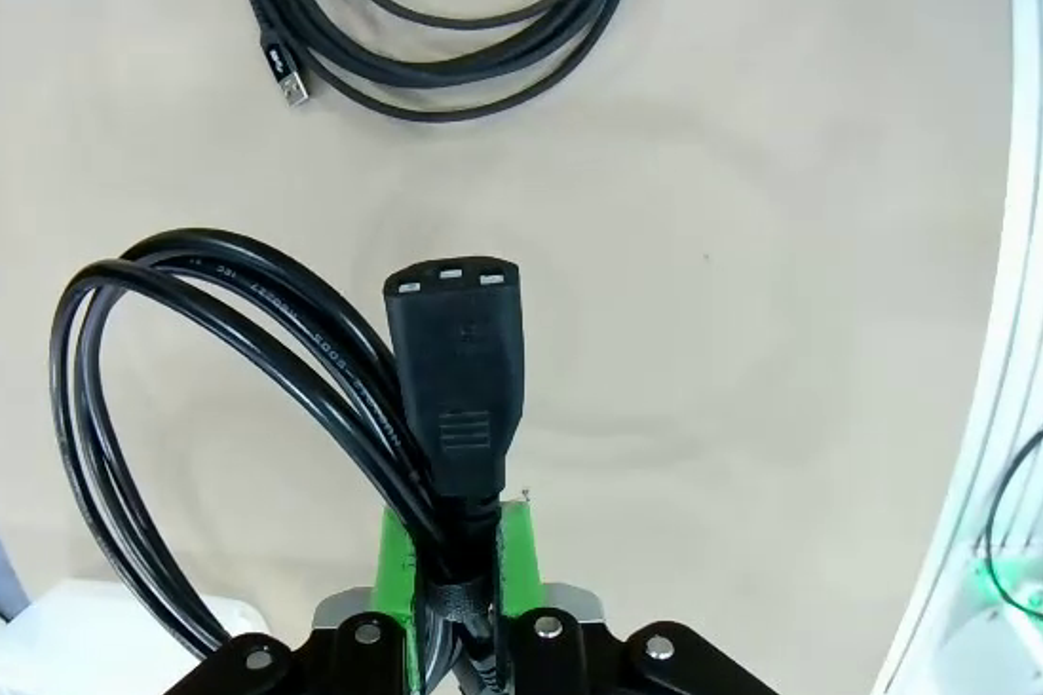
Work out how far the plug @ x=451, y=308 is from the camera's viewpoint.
11.6 centimeters.
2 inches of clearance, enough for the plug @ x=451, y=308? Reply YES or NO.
YES.
